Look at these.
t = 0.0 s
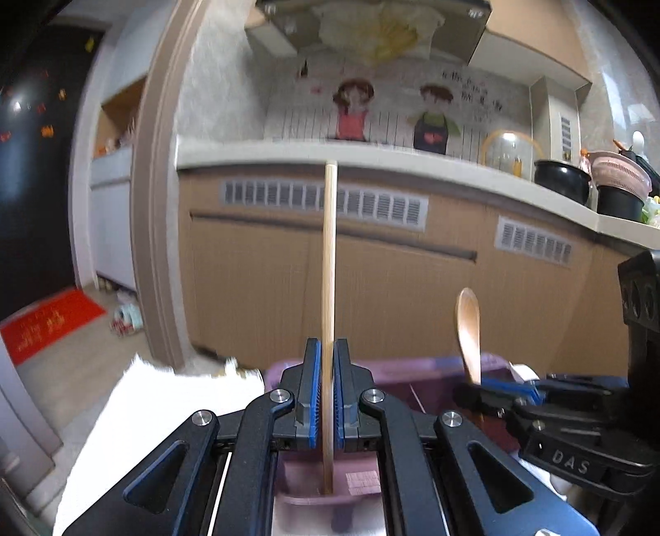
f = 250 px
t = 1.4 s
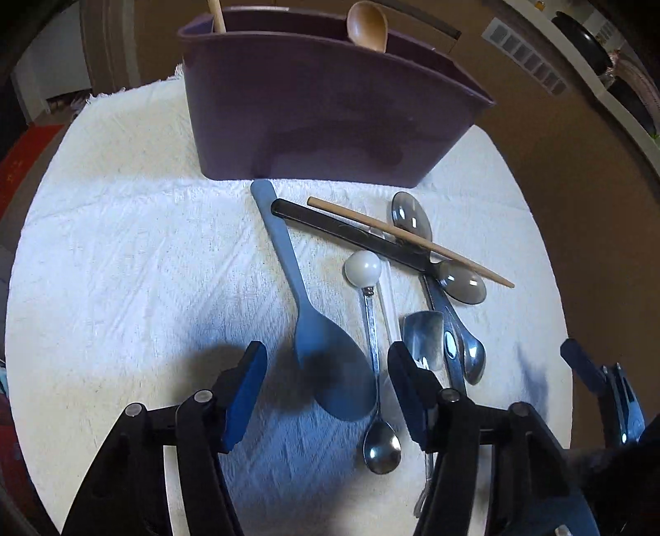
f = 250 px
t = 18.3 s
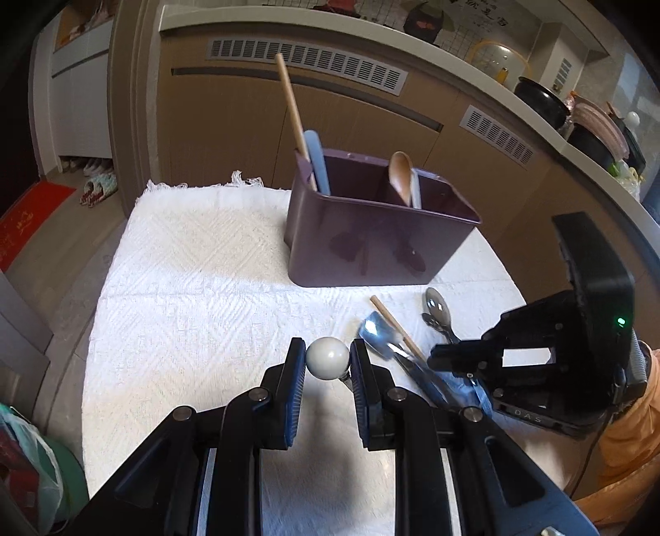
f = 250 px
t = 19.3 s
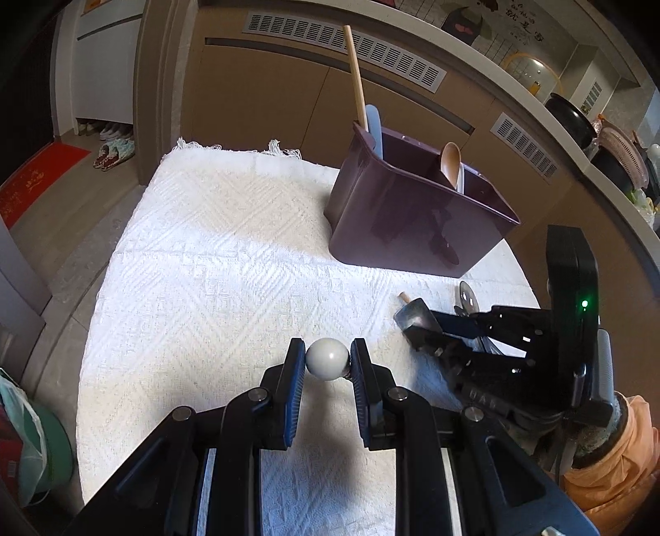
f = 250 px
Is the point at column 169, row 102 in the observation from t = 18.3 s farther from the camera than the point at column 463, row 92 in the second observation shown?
yes
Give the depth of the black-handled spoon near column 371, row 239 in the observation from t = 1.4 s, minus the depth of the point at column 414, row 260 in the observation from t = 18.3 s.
-9.0 centimetres
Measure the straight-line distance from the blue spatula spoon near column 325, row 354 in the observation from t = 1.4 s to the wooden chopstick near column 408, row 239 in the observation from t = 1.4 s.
around 9.6 centimetres
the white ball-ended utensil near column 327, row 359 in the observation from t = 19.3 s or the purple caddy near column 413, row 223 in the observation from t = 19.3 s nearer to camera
the white ball-ended utensil
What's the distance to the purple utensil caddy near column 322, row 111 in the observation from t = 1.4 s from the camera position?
around 11.6 centimetres
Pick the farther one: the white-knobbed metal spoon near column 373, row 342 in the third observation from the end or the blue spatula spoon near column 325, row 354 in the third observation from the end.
the white-knobbed metal spoon
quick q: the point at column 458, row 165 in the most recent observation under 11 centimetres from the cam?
no
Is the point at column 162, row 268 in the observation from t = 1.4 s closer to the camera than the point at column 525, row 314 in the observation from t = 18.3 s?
yes
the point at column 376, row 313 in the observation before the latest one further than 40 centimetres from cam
no
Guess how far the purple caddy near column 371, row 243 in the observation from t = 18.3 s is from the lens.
around 21.7 centimetres
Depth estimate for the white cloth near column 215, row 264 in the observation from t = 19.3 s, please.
around 18.9 centimetres
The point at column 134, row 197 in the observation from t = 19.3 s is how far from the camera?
around 79.7 centimetres
